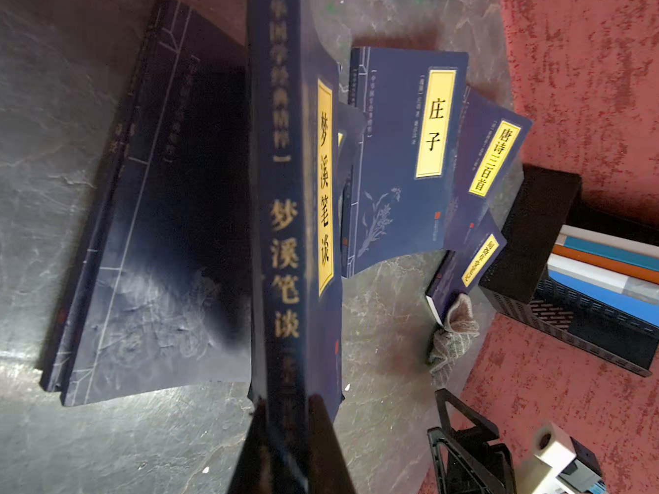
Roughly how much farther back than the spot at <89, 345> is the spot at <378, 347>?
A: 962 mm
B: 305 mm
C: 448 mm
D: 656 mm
B

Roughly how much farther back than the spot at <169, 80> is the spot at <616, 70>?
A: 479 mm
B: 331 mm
B

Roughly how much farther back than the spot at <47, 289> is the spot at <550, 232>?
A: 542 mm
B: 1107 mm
A

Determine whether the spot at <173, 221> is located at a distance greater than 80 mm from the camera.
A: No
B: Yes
B

